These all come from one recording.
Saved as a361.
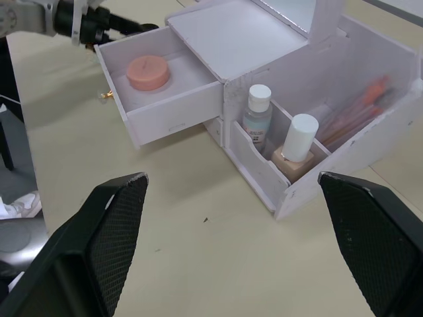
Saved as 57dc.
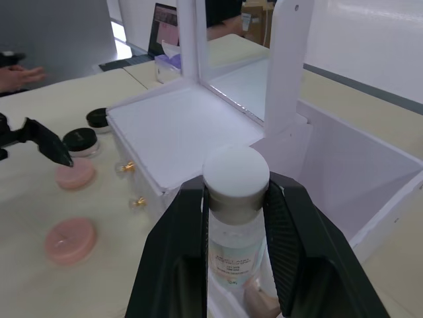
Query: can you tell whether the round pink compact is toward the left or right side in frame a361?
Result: left
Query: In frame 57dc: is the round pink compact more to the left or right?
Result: left
